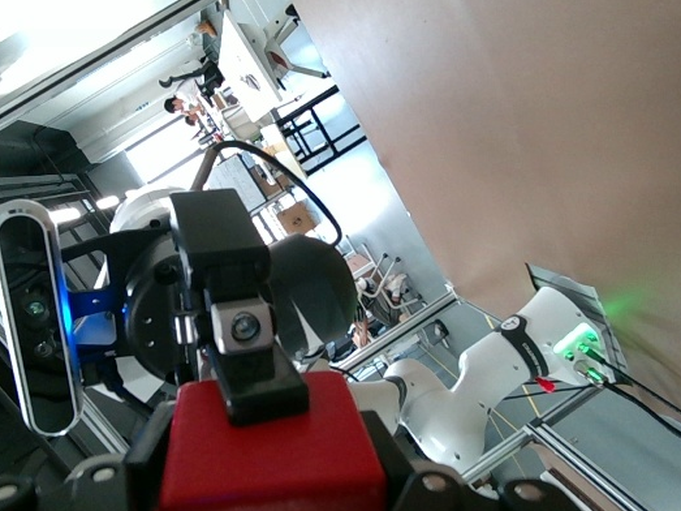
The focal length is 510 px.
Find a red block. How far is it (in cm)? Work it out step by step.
Position in the image: (288, 486)
Endpoints: (166, 465), (379, 465)
Size in the image = 379 - 166 = 213 px
Real size ≈ 5.1 cm
Depth = focal length · real size / size in the image = 510 · 5.1 / 213 = 12.2 cm
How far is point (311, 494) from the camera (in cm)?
11.3
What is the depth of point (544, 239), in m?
0.920
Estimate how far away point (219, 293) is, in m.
0.162
